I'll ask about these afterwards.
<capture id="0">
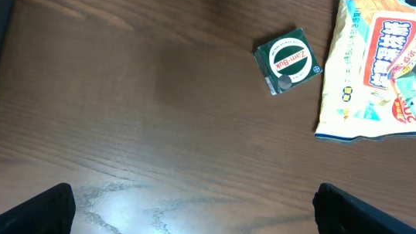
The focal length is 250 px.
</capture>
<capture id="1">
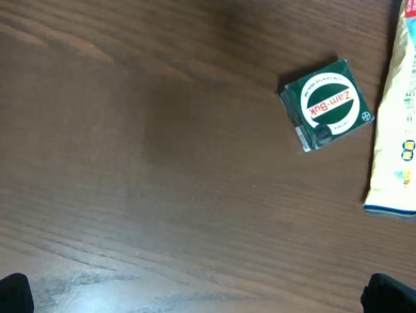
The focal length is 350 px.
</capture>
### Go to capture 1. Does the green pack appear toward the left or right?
right

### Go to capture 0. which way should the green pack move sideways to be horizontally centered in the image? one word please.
left

